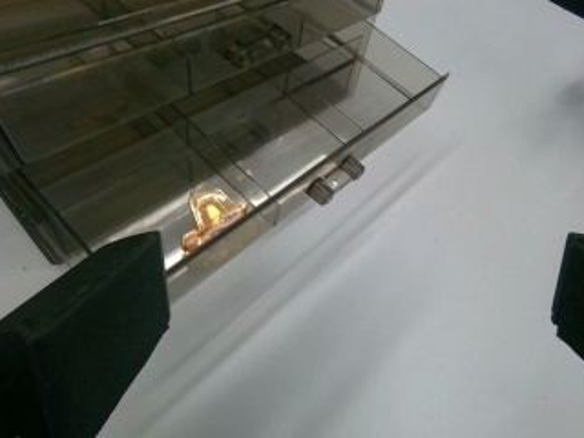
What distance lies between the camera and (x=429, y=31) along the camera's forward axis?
39.3 centimetres

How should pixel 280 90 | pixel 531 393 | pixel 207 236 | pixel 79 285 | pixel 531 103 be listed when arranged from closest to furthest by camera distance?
pixel 79 285 < pixel 207 236 < pixel 531 393 < pixel 280 90 < pixel 531 103

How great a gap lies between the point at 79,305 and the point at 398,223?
0.704 ft

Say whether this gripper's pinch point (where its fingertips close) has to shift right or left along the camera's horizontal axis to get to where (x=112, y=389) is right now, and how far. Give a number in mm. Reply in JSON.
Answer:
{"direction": "left", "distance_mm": 50}

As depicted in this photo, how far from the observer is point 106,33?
14.8cm

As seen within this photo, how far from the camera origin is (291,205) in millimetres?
192

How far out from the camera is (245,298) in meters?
0.21

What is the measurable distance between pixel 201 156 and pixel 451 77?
0.25m

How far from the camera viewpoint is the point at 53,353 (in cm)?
5.9

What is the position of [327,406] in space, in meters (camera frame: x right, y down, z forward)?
(0.017, 0.089, 0.186)

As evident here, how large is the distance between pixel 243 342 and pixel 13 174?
11.9 centimetres

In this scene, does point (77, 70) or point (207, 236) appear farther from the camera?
point (207, 236)

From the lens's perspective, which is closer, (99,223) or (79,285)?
(79,285)

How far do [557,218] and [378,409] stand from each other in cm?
19.7

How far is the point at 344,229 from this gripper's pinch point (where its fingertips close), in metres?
0.13

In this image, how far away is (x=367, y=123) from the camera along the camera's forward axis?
0.30m

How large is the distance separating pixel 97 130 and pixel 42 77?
0.03 m

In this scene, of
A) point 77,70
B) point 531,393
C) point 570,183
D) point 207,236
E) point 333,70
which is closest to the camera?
point 77,70

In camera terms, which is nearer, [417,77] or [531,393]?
[531,393]

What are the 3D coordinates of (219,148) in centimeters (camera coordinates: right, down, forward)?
(-4.2, -4.1, 23.6)

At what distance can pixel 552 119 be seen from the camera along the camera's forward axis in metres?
0.34

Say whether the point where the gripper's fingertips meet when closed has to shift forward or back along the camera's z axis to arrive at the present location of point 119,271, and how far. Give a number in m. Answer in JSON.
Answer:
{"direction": "back", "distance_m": 0.040}

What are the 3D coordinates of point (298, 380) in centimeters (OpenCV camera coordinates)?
(0.3, 7.8, 19.1)

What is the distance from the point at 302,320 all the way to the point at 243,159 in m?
0.11

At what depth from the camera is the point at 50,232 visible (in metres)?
0.18

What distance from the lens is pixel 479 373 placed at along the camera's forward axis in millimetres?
203

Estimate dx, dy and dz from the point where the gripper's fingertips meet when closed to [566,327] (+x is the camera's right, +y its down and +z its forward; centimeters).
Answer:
(3.9, 1.6, -3.3)
